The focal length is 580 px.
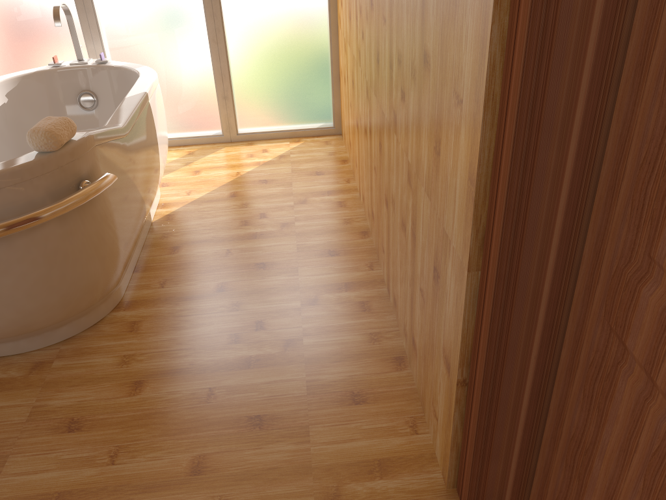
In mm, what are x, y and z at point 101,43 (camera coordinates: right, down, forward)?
(-1306, -1167, 3258)

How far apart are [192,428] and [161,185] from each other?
1.76 m

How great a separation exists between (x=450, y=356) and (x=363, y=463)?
44 centimetres

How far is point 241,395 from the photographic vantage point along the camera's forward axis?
176 centimetres

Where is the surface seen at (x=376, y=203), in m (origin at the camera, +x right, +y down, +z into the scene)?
(0.17, -0.19, 2.31)

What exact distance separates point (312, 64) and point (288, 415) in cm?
238

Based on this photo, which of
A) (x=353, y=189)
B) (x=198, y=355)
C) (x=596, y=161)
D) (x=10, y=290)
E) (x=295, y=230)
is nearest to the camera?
(x=596, y=161)

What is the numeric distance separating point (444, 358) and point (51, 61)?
8.84 feet

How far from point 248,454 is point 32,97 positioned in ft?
7.55

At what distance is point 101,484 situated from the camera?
4.94 feet

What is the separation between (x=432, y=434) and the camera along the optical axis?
5.14 ft

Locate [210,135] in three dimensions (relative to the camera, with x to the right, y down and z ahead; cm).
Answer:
(-76, -72, 359)

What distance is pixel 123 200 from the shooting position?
81.6 inches

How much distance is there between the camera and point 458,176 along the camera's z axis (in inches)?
44.1

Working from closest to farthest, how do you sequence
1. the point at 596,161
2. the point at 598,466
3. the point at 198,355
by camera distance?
the point at 596,161 → the point at 598,466 → the point at 198,355

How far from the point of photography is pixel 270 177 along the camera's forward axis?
3131 millimetres

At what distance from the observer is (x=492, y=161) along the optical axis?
0.99 meters

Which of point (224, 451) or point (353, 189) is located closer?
point (224, 451)

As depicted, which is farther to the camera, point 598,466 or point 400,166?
point 400,166

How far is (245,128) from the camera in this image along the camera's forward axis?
143 inches

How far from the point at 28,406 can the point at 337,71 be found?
8.13 feet

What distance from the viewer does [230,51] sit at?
11.1 ft

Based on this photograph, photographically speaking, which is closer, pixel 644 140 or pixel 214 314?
pixel 644 140
